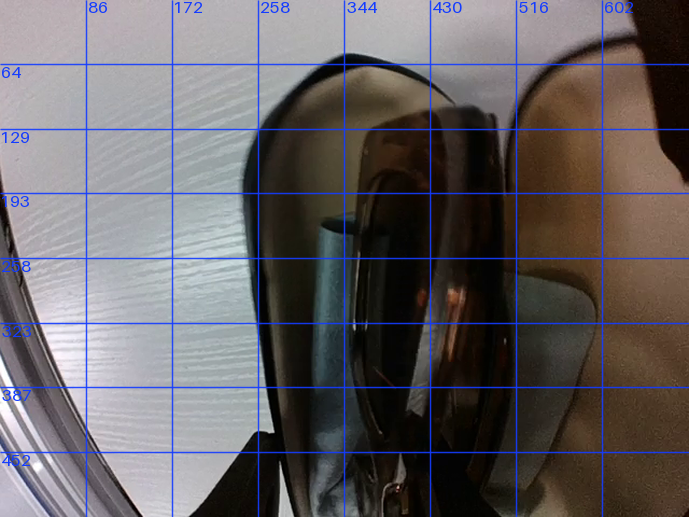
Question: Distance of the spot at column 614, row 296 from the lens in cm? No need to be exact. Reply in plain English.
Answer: The scene depth at the spot at column 614, row 296 is 9 centimeters.

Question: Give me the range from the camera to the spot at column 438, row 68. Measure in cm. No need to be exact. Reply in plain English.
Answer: From the lens, the spot at column 438, row 68 is about 9 centimeters away.

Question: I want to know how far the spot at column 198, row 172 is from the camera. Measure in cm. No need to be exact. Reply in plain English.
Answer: The spot at column 198, row 172 is at a depth of 11 centimeters.

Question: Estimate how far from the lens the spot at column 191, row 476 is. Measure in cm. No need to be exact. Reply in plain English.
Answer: The distance from the camera to the spot at column 191, row 476 is 14 centimeters.

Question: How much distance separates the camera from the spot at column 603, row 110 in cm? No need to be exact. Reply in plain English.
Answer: The estimated depth of the spot at column 603, row 110 from the camera is 8 centimeters.

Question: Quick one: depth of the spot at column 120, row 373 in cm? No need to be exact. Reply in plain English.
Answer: In camera coordinates, the spot at column 120, row 373 has a depth of 13 centimeters.

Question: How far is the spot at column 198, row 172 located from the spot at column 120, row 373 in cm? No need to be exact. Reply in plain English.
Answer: Measured point to point, the spot at column 198, row 172 and the spot at column 120, row 373 are 9 centimeters apart.

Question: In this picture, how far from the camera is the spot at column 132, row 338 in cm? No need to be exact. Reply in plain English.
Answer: The spot at column 132, row 338 is at a depth of 12 centimeters.

